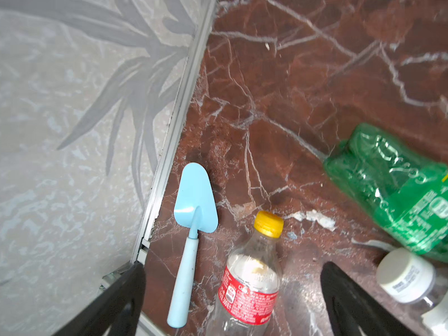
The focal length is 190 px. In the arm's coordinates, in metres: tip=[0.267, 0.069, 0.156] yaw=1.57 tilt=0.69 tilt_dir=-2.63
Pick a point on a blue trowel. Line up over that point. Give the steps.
Blue trowel: at (195, 203)
Spot straight below the gripper: (270, 233)
Offset right in the picture: about -0.114 m
Offset up in the picture: about 0.025 m
Picture right, in the arm's axes = (cos(yaw), sin(yaw)) = (cos(1.57), sin(1.57)) = (0.001, 1.000)
Picture up, in the arm's axes = (-sin(yaw), cos(yaw)) = (-1.000, 0.001)
Move = offset right * picture right + offset up * picture up = -0.114 * (0.001, 1.000) + 0.025 * (-1.000, 0.001) = (-0.025, -0.114) m
Goal = tip + move = (0.267, 0.069) + (-0.025, -0.114) = (0.242, -0.045) m
Distance to move = sqrt((-0.025)^2 + (-0.114)^2) = 0.117 m
Lined up to begin with (within 0.02 m)? 0.117 >= 0.02, so no
